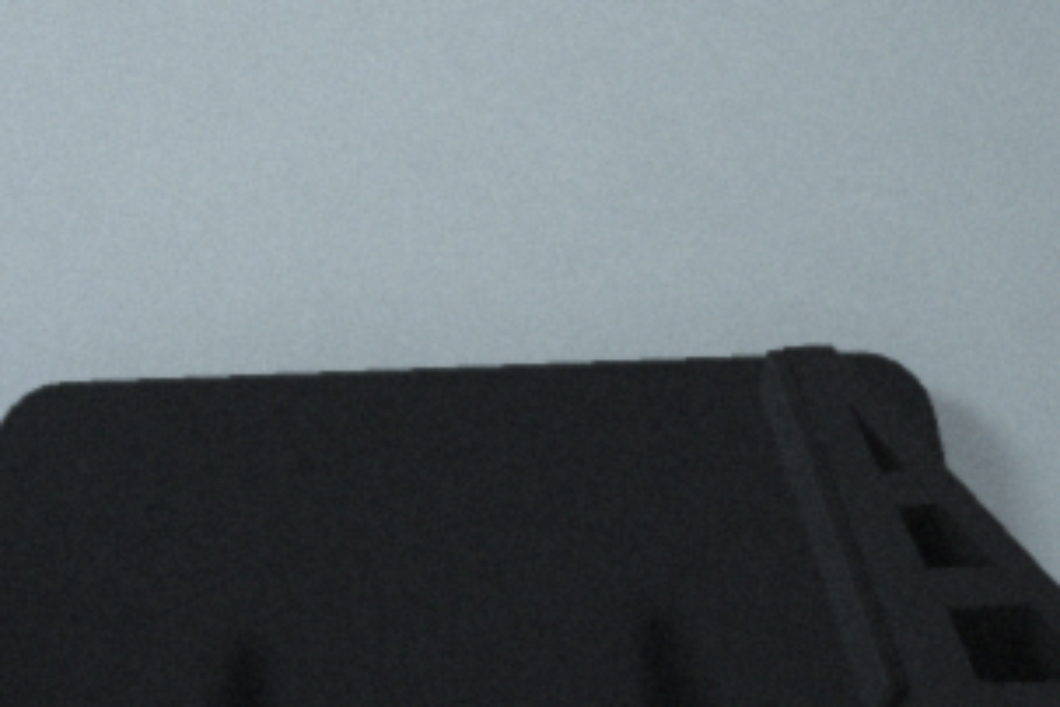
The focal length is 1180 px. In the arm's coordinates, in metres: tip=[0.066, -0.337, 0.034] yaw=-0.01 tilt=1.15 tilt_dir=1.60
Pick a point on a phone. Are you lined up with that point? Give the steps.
Phone: pixel (411, 635)
Where the gripper would land if it went straight down: (404, 556)
Error right in the picture ≈ 0.001 m
Error up in the picture ≈ -0.012 m
Picture right, in the arm's axes = (cos(yaw), sin(yaw)) = (cos(-0.01), sin(-0.01)) = (1.000, -0.010)
Picture up, in the arm's axes = (-sin(yaw), cos(yaw)) = (0.010, 1.000)
Move = error right × picture right + error up × picture up = 0.001 × (1.000, -0.010) + (-0.012) × (0.010, 1.000) = (0.001, -0.012) m
New position = tip + move = (0.066, -0.337) + (0.001, -0.012) = (0.067, -0.349) m
Distance to move = √(0.001² + (-0.012)²) = 0.012 m
Lined up (within 0.02 m)? 0.012 < 0.02, so yes
